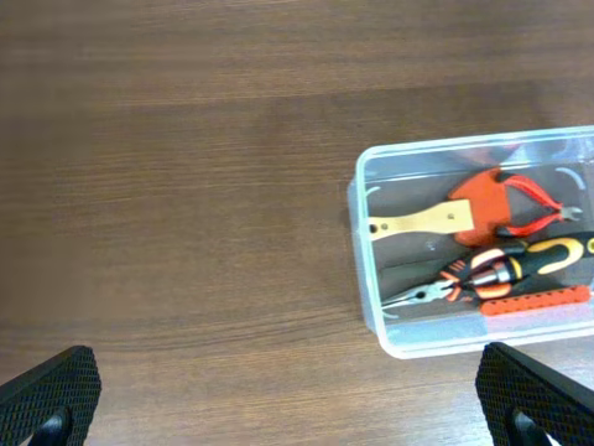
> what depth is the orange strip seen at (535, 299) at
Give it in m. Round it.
I'd estimate 0.43 m.
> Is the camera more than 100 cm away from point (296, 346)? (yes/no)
no
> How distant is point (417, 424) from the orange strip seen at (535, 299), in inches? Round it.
Roughly 7 in.
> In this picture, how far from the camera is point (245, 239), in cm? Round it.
It's 44 cm away.
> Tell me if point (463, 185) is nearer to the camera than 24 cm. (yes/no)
no
